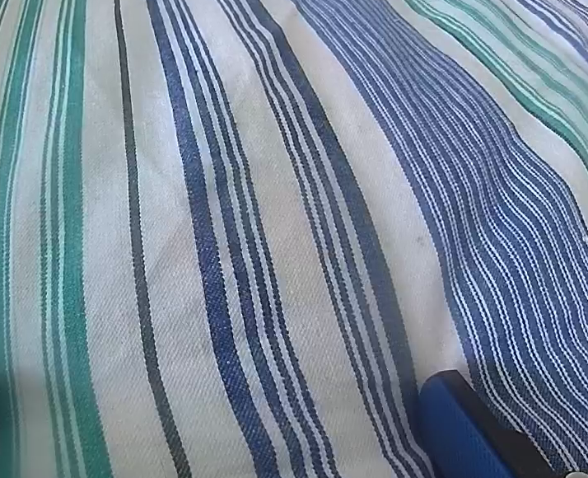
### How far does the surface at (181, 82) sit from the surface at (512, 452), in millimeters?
Around 129 mm.

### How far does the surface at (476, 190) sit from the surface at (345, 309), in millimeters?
Around 56 mm.

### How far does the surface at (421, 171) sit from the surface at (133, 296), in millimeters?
Around 81 mm.

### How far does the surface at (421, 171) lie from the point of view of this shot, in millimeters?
Around 133 mm.

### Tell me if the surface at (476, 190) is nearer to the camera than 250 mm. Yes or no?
Yes.

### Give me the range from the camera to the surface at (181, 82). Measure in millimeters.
Around 145 mm.

